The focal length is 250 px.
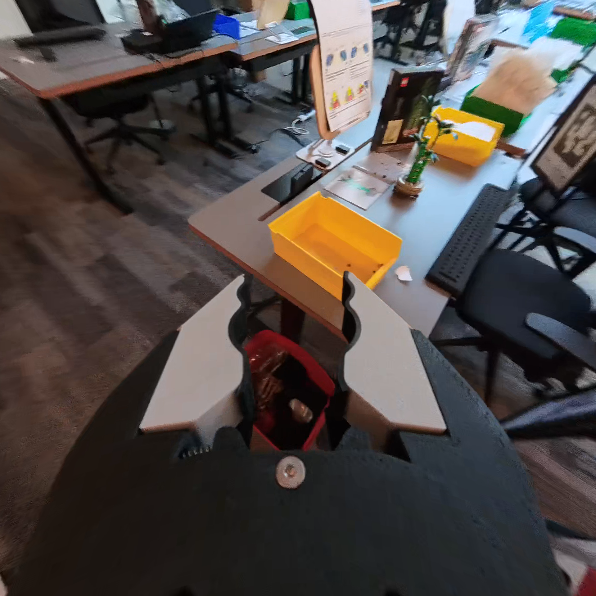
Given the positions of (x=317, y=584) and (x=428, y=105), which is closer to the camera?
(x=317, y=584)

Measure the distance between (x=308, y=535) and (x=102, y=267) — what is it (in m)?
1.909

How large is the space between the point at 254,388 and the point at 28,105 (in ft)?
12.123

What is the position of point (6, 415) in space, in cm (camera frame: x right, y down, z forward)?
(-124.8, 50.1, 106.9)

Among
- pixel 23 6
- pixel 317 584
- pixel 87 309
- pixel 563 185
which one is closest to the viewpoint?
pixel 317 584

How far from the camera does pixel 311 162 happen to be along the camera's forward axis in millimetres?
989

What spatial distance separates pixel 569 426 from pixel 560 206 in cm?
140.0

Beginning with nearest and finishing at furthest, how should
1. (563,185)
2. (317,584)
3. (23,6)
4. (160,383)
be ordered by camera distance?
(317,584) < (160,383) < (563,185) < (23,6)

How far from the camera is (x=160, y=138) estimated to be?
91.94 inches

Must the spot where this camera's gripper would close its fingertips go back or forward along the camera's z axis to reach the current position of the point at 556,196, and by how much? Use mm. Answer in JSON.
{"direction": "forward", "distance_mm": 783}

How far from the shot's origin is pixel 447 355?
137.4 cm

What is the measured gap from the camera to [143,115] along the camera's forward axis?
255.4 cm

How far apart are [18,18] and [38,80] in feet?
10.024

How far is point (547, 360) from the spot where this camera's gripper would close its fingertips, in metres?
1.093

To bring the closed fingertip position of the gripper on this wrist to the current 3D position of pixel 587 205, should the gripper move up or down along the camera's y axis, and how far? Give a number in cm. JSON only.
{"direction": "up", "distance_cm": 50.5}

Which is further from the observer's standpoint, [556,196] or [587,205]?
[587,205]

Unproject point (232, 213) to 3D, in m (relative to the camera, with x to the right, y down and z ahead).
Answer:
(-0.211, -0.273, 0.805)

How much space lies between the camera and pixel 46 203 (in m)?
1.778

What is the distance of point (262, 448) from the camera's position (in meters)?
1.069

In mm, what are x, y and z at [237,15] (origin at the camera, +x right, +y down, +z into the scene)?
(-515, -2401, 2122)

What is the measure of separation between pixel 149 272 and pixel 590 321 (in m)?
2.120

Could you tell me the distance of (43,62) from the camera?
4.061 ft

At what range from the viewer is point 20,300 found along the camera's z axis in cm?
136.3

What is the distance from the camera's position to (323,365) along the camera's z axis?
1284 mm

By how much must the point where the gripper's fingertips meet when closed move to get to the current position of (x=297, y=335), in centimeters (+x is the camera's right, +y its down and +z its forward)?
(-0.3, 17.0, 88.6)

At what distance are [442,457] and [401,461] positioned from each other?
11mm

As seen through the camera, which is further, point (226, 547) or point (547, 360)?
point (547, 360)
